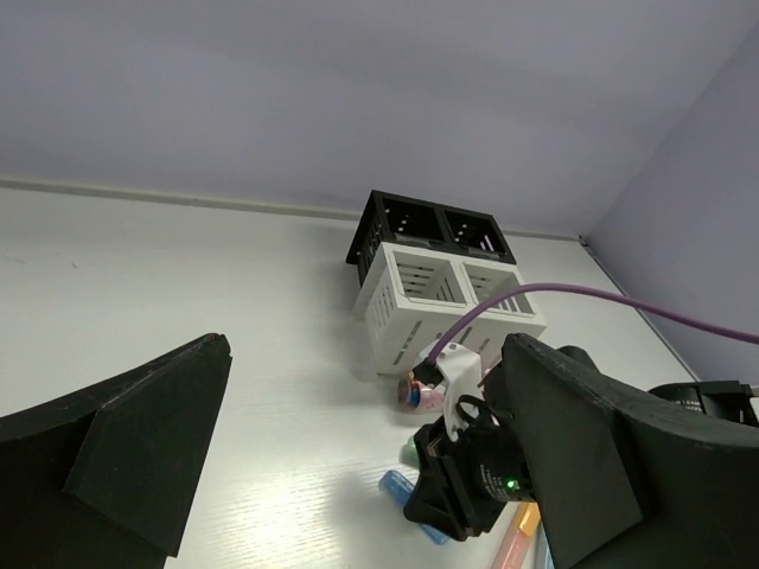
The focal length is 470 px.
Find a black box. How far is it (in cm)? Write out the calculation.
Pixel: (454, 222)
Opposite edges: (353, 239), (495, 220)
Span in pixels = √((495 - 353)² + (239 - 220)²) = 143 px
Physical span ≈ 20.5 cm
Depth = focal length × physical span / span in pixels = 470 × 20.5 / 143 = 67.4 cm
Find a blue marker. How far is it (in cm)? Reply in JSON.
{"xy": [394, 483], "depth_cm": 46.3}
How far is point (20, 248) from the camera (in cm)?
51.8
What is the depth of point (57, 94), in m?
0.564
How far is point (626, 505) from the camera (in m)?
0.077
